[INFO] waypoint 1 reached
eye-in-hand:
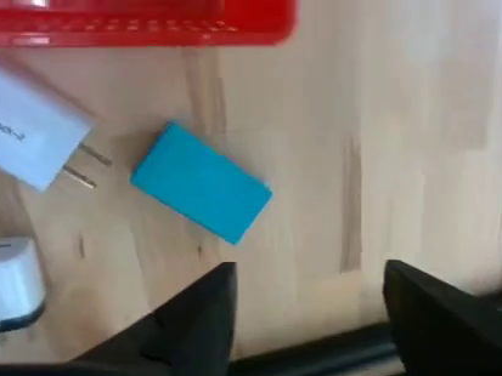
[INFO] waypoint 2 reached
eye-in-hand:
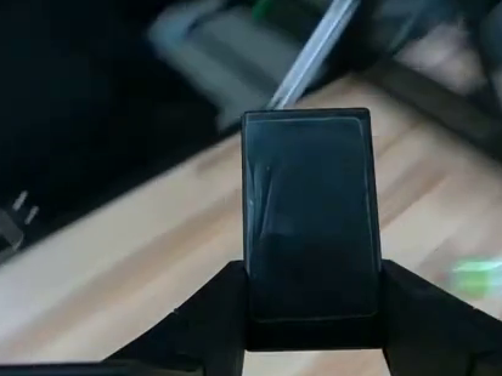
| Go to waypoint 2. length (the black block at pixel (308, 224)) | 5.9 cm |
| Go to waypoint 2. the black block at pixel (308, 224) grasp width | 3.3 cm |
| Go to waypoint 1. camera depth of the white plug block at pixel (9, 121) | 15.5 cm |
